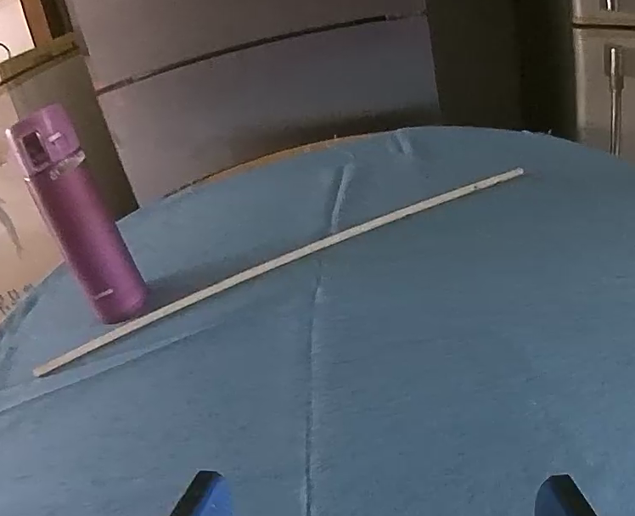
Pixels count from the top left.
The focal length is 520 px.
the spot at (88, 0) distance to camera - 703 millimetres
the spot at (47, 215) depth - 405 millimetres
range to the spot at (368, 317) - 412 millimetres
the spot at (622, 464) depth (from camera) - 245 millimetres
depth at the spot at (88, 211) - 423 millimetres
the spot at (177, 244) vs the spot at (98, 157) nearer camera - the spot at (177, 244)
